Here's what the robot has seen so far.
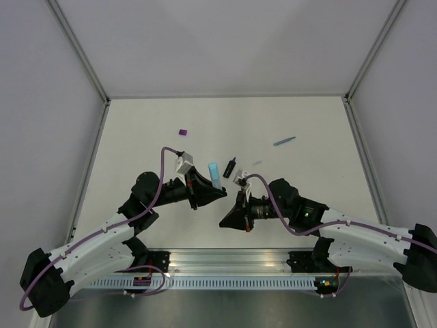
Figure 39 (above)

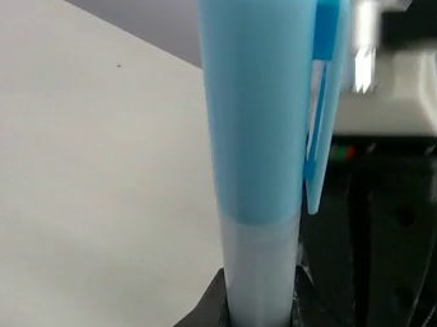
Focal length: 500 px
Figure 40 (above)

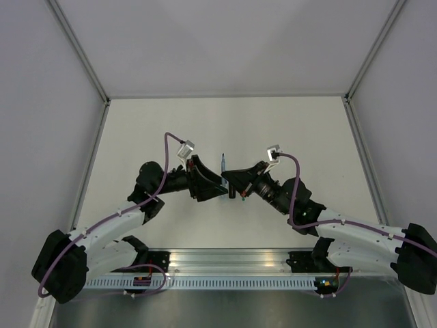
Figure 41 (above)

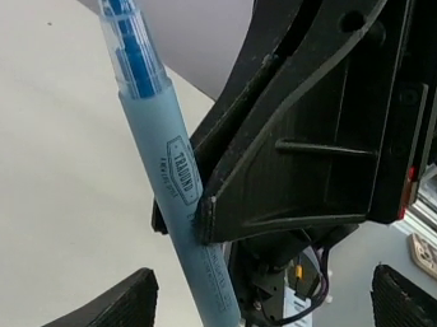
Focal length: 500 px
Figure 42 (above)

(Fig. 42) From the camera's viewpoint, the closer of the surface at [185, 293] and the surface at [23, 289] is the surface at [23, 289].
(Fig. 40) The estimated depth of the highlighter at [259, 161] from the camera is 6.7 centimeters.
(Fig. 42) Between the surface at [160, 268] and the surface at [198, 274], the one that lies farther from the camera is the surface at [160, 268].
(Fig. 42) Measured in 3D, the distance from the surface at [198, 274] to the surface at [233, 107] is 4.7 centimeters.
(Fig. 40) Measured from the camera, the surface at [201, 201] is 54.0 centimeters away.
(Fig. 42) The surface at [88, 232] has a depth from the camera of 44.6 centimeters.
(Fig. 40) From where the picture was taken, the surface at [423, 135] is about 16.0 centimeters away.
